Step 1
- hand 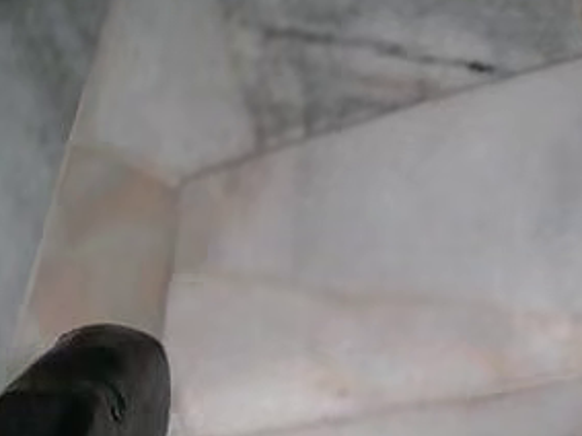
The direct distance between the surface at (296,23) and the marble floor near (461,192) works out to 8 inches.
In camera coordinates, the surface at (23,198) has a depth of 31 inches.
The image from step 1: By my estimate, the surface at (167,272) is 29 inches from the camera.
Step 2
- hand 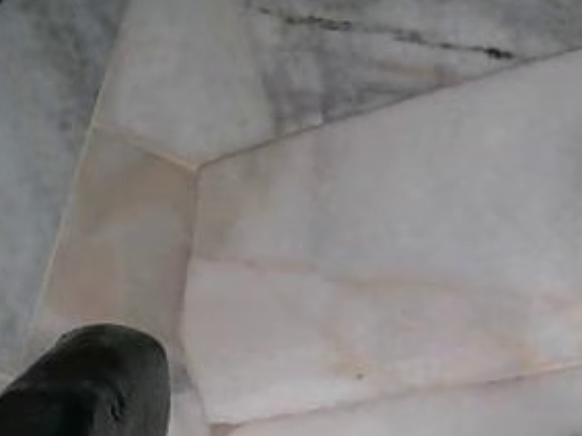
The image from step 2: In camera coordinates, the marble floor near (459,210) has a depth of 27 inches.
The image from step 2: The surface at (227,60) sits 30 inches from the camera.
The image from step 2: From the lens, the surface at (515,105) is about 27 inches away.
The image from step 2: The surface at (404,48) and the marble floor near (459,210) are 6 inches apart.
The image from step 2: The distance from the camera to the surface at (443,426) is 26 inches.
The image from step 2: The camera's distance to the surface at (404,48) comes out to 28 inches.
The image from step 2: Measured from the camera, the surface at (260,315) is 28 inches away.
